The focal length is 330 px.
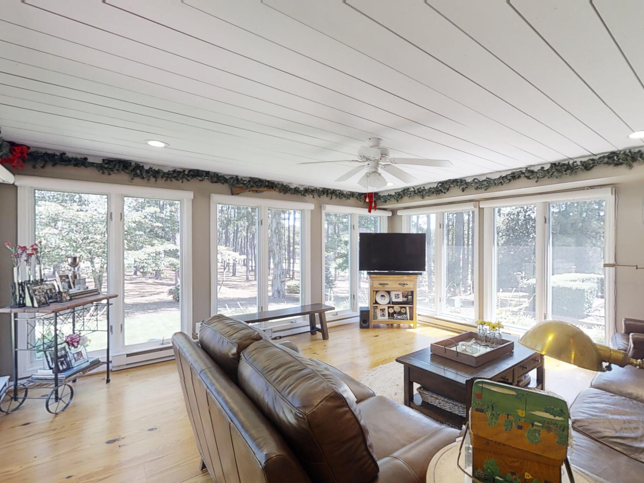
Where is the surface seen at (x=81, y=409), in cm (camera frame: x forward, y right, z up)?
(294, -198, -140)

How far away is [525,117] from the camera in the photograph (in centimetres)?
222

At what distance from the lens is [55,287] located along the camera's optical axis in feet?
9.87

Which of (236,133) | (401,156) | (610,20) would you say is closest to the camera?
(610,20)

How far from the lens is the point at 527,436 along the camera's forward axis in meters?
0.77

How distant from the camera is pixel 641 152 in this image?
9.29 feet

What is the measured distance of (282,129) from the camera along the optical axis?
2.64 metres

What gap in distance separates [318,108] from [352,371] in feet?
8.74

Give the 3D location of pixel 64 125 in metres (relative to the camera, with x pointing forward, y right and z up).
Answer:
(2.68, -1.92, 0.87)

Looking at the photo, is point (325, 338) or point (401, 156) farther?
point (325, 338)

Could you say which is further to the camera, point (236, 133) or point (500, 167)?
point (500, 167)

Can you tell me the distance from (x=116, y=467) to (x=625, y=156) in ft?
15.5

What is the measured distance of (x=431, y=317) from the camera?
5.45m

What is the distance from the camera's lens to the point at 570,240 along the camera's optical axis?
12.4 ft

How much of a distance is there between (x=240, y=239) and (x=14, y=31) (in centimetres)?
329

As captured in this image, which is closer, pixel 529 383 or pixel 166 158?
pixel 529 383

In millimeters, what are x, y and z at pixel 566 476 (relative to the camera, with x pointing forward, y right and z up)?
(942, 734, -706)

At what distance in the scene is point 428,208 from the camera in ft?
17.5

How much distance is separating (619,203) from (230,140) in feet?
13.1

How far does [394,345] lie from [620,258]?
2714mm

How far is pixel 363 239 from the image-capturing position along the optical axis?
536 centimetres

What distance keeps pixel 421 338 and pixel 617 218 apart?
2716 millimetres

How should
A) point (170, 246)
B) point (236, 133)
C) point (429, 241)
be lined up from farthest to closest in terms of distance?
point (429, 241) → point (170, 246) → point (236, 133)
